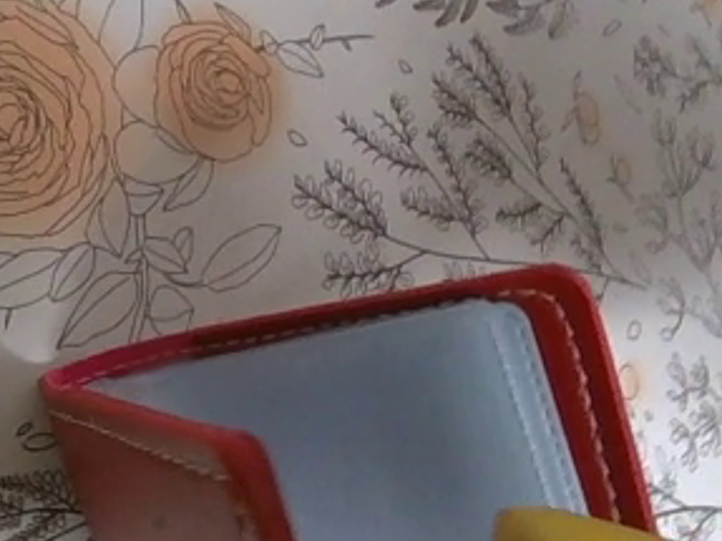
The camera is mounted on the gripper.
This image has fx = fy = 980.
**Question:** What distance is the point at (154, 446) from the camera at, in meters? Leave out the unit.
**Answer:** 0.111

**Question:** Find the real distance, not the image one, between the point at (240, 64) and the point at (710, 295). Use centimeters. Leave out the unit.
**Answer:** 17.3

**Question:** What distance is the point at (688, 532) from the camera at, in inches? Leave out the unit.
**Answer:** 10.7

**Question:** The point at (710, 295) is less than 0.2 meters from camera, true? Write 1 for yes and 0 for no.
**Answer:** 0

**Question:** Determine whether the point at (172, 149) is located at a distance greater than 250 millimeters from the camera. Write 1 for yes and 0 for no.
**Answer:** 0

